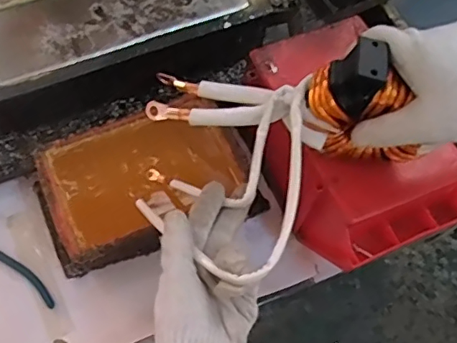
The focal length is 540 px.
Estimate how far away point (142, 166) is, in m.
0.55
